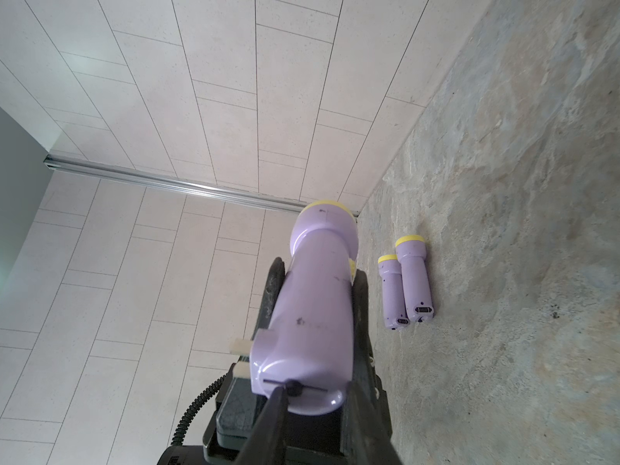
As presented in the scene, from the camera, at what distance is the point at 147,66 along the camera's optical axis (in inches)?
20.64

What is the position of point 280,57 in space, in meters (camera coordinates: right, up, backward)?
(-0.052, 0.288, -0.479)

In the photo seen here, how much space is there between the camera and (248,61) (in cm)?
49.4

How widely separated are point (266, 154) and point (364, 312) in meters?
0.62

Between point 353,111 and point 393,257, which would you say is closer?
point 393,257

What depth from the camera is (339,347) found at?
99 mm

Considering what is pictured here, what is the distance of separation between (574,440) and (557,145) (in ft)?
0.74

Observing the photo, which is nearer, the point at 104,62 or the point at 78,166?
the point at 104,62

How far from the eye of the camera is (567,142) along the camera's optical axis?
0.23 m

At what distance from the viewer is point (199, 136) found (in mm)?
665

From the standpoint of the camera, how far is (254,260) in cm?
79.4

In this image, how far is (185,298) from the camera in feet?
2.38

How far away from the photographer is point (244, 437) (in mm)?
135

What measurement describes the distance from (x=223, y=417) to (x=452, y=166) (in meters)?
0.41

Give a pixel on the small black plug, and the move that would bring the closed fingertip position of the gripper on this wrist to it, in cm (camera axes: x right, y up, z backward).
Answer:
(294, 387), offset (-0.8, 0.3, 0.0)

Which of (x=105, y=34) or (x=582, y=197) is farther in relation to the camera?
(x=105, y=34)

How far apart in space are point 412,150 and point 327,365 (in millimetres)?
519

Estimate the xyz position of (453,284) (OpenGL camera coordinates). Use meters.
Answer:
(0.194, -0.067, -0.345)
